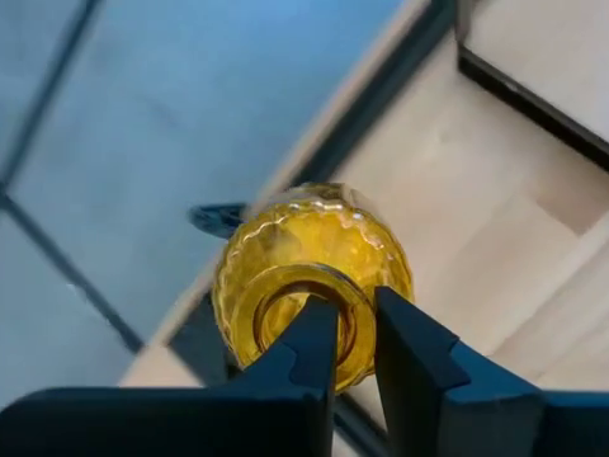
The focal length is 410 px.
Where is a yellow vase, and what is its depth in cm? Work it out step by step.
Position in the image: (316, 246)
Endpoints: (229, 240), (374, 322)
Apparent span = sqrt((374 - 229)^2 + (322 - 240)^2) = 167 px
Actual span: about 4.5 cm
Distance from the camera = focal length * actual span / apparent span = 410 * 4.5 / 167 = 11.0 cm
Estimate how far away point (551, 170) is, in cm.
25.2
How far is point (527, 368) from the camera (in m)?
0.268
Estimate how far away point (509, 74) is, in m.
0.215
